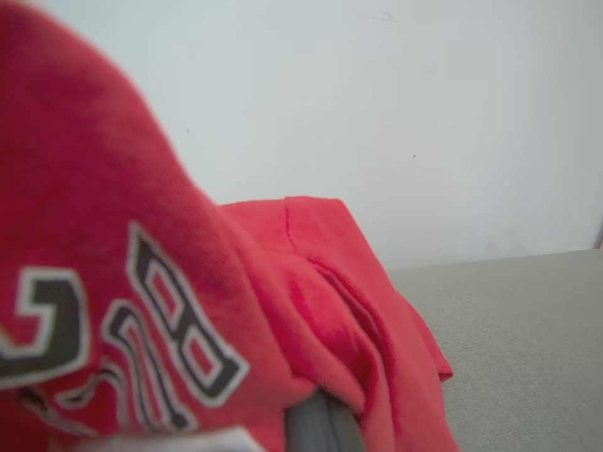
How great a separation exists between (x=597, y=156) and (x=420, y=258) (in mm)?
634

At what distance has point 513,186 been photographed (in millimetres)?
906

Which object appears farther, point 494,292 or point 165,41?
point 165,41

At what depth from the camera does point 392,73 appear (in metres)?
0.72

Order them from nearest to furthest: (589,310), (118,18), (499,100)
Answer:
(589,310), (118,18), (499,100)

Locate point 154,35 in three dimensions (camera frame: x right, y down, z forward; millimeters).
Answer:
(-274, -355, 566)

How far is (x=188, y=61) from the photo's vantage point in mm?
595

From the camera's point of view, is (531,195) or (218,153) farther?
(531,195)

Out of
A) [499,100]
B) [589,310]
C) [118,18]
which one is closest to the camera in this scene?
[589,310]

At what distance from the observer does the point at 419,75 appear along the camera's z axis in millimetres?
735

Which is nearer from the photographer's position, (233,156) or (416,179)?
(233,156)

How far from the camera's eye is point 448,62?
2.442ft

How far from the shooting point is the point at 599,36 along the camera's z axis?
83.8 centimetres

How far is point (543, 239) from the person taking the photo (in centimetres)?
100.9

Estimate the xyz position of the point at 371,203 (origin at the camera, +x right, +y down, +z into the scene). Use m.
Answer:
(0.175, -0.057, 0.798)

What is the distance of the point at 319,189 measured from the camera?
0.72m

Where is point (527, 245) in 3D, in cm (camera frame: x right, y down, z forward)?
(70.3, 6.1, 99.4)

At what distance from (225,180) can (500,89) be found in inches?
27.77

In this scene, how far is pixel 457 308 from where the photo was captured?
438 mm

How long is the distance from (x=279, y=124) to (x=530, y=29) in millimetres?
650

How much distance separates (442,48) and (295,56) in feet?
1.12

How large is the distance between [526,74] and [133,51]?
2.960ft

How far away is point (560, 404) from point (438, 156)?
63.3 centimetres
